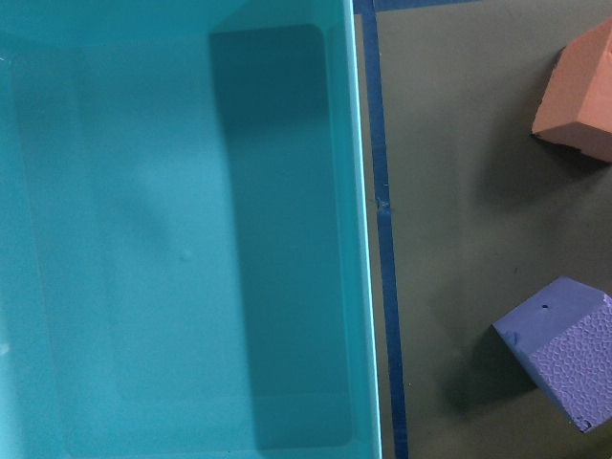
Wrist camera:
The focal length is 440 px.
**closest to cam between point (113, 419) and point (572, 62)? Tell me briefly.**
Point (572, 62), it seems.

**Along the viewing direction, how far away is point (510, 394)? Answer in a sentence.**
Point (510, 394) sits about 32.3 centimetres away.

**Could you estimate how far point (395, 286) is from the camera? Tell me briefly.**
Maybe 31.8 centimetres.

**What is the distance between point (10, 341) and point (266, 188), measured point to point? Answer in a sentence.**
They're about 20.7 centimetres apart.

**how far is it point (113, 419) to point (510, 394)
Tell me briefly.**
29.7 centimetres

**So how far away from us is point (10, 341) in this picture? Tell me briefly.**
About 30.7 centimetres.

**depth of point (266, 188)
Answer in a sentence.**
It's about 31.3 centimetres away.

